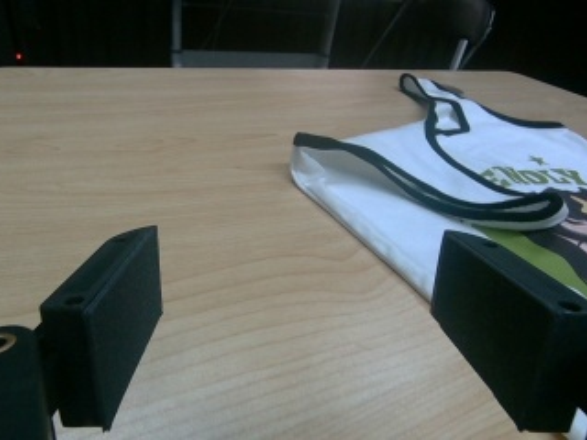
Q1. So how much further back is the surface at (x=584, y=118) than the folded strap at (x=457, y=197), then? Report lengths in centimetres. Digits only.
A1. 25.5

Q2. the surface at (x=8, y=132) further than 56 cm from cam
A2. no

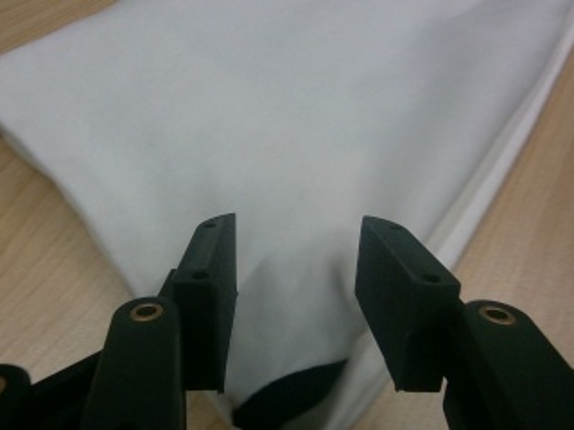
Q3. the cloth at (x=284, y=115) further than 7 cm from cam
A3. yes

